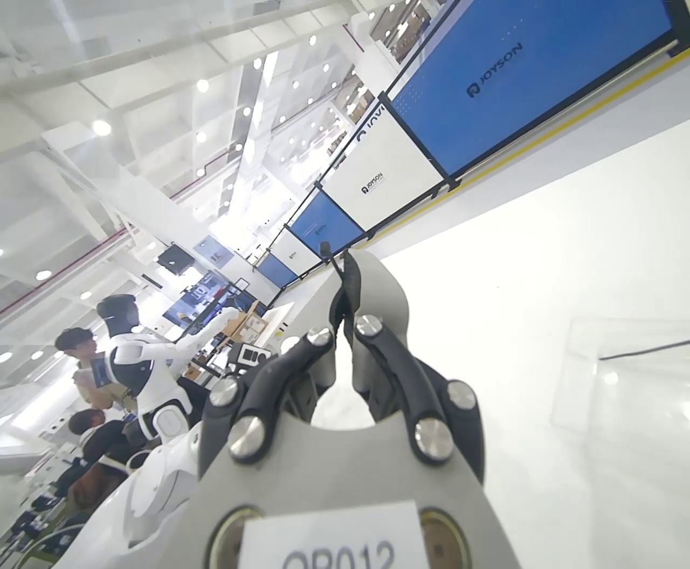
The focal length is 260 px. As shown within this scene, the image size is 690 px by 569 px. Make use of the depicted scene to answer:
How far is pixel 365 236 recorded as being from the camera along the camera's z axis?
11.328 ft

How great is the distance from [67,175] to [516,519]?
6.724 meters

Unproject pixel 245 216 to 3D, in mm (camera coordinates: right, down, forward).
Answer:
(-2882, -1594, 6785)

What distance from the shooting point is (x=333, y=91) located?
752.6 centimetres

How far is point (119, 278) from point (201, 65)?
5.335 m

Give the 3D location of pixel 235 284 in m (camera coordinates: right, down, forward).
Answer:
(-2.282, 0.240, 4.933)

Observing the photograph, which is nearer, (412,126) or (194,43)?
(412,126)

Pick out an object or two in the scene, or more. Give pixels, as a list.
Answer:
- zip tie [326,248]

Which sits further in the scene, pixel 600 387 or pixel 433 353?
pixel 433 353

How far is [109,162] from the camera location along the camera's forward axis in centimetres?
430.5

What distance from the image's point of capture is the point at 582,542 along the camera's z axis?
0.488ft

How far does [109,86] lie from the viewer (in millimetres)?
4205

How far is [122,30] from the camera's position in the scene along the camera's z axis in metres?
4.117

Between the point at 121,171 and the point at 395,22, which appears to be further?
the point at 395,22

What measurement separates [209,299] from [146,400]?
378.4 cm

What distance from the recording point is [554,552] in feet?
0.507

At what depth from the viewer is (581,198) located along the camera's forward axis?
0.333 metres

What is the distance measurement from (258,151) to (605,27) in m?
7.443
